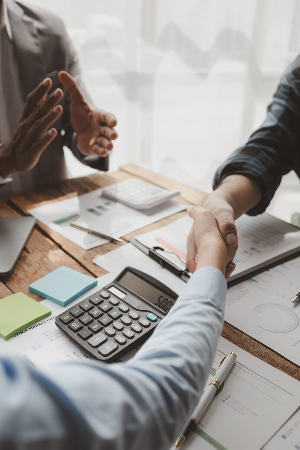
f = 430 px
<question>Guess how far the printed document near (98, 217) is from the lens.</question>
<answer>36.7 inches</answer>
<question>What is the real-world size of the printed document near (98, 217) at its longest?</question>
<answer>13.5 inches</answer>
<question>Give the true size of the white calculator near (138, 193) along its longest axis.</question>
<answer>7.1 inches</answer>
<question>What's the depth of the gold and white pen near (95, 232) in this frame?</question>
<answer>33.9 inches</answer>
